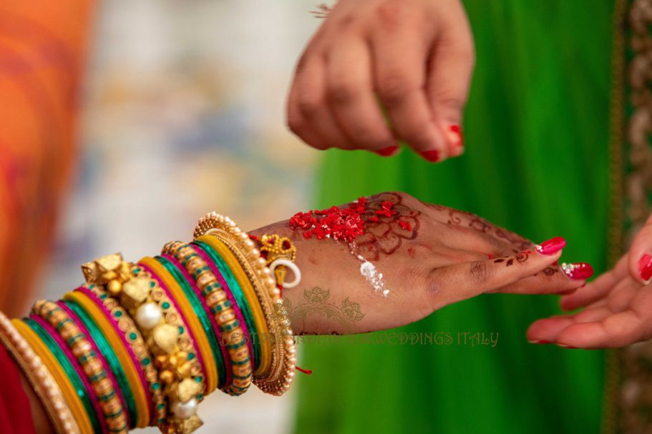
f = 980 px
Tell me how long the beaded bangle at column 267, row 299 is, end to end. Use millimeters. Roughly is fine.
83 mm

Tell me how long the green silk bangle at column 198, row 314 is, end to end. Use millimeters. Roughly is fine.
61 mm

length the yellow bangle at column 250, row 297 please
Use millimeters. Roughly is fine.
63 mm

